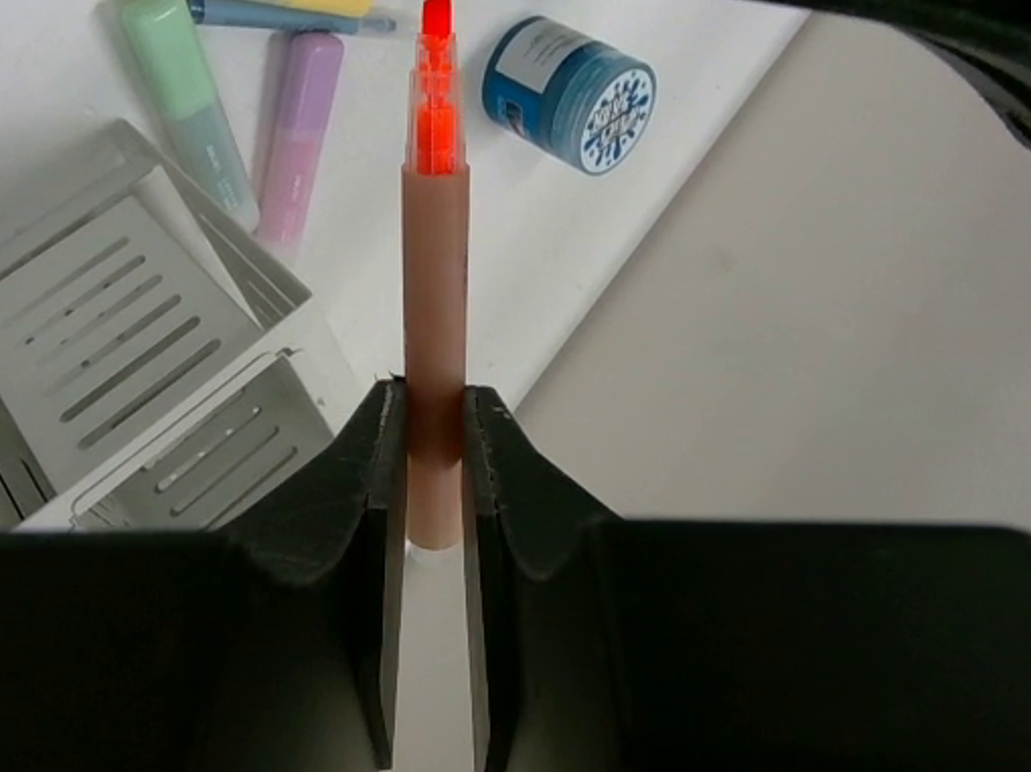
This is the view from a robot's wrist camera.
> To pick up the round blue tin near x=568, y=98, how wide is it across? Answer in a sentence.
The round blue tin near x=568, y=98 is roughly 61 millimetres across.
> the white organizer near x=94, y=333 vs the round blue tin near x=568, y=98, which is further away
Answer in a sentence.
Of the white organizer near x=94, y=333 and the round blue tin near x=568, y=98, the camera is farther from the round blue tin.
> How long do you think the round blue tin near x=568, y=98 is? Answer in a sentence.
The true length of the round blue tin near x=568, y=98, not its pixel size, is 93 millimetres.
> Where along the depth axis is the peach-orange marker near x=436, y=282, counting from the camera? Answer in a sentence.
The peach-orange marker near x=436, y=282 has a depth from the camera of 131 millimetres.
